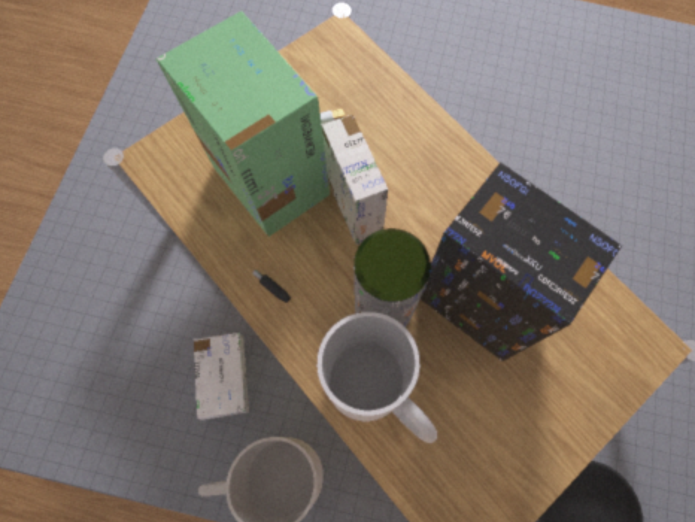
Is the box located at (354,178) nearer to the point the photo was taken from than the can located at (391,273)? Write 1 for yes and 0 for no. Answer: 0
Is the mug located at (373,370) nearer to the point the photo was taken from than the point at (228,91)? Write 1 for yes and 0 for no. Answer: 0
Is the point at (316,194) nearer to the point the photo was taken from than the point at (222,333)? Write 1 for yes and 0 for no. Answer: 1
